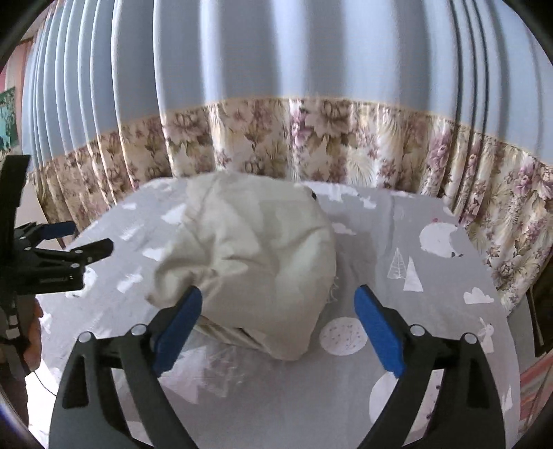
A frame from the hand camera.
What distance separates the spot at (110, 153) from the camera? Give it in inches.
Estimated at 27.7 in.
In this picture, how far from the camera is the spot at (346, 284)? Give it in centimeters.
Looks like 28.8 cm.
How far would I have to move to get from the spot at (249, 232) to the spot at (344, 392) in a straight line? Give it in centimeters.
I get 20.9 cm.
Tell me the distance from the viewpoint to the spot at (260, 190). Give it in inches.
Approximately 11.3 in.
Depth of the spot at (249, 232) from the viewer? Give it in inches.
It's roughly 9.5 in from the lens.
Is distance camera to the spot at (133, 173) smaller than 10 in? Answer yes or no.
No.
